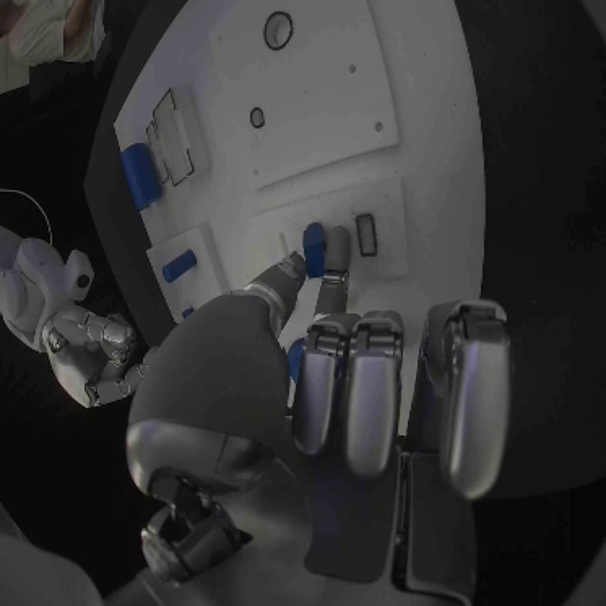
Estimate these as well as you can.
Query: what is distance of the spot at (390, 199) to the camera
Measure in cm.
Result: I'd say 12.2 centimetres.
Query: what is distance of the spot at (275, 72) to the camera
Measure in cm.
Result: I'd say 10.9 centimetres.
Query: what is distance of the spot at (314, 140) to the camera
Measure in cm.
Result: I'd say 12.2 centimetres.
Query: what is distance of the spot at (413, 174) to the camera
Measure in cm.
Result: I'd say 11.7 centimetres.
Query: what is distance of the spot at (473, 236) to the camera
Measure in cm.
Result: I'd say 11.6 centimetres.
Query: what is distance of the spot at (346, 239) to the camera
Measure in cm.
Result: I'd say 13.6 centimetres.
